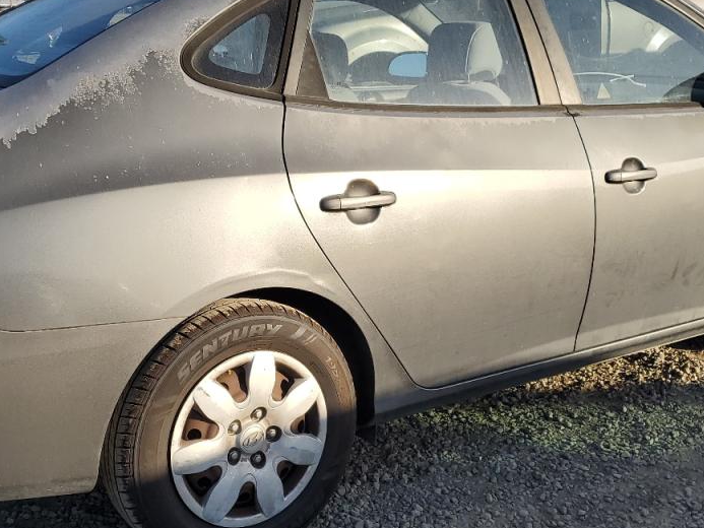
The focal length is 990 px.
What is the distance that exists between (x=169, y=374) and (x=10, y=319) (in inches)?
16.4

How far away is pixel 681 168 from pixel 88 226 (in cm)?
207

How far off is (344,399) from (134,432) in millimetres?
629

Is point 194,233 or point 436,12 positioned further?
point 436,12

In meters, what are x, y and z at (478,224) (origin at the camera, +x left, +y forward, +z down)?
(-0.37, 2.92, -0.11)

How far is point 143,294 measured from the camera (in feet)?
7.73

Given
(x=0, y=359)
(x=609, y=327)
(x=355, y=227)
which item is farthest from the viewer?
(x=609, y=327)

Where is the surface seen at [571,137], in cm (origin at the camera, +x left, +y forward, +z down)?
(-69, 318, -40)

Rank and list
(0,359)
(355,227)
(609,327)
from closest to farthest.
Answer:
(0,359) < (355,227) < (609,327)

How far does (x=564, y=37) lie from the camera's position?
10.9ft

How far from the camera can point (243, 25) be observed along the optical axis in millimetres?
2675

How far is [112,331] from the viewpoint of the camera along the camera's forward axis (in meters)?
2.34

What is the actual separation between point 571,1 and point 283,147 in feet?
4.32

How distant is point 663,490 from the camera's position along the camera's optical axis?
3.15m

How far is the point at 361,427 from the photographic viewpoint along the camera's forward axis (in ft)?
9.79

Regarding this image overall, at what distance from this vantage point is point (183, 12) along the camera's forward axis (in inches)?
103

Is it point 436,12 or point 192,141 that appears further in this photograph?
point 436,12

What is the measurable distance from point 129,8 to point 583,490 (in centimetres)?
200

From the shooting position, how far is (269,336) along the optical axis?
8.51 ft

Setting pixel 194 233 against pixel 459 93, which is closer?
pixel 194 233

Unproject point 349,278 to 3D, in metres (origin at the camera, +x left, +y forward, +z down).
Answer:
(0.01, 2.69, 0.04)

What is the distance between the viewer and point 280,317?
2607mm

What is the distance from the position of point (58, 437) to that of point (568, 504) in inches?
62.2
